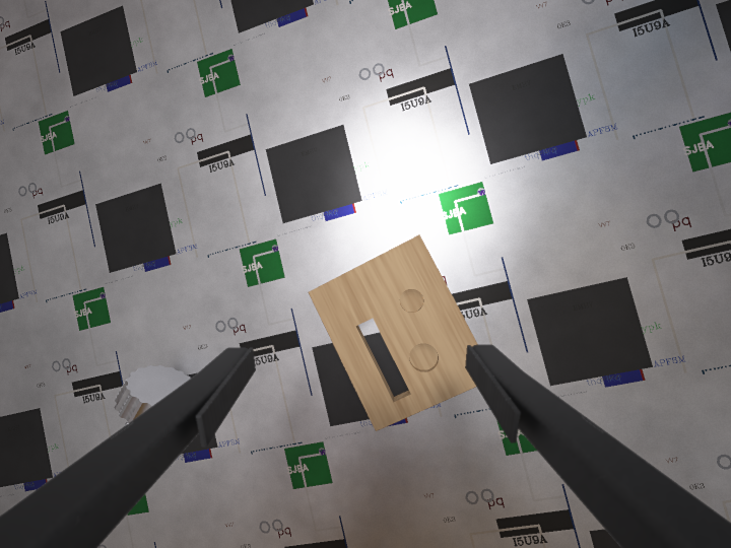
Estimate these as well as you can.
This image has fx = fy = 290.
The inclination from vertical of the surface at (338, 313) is 90°.
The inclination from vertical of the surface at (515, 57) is 90°.
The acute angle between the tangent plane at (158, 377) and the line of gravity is 0°.
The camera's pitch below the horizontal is 82°.
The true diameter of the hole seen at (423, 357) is 2 centimeters.
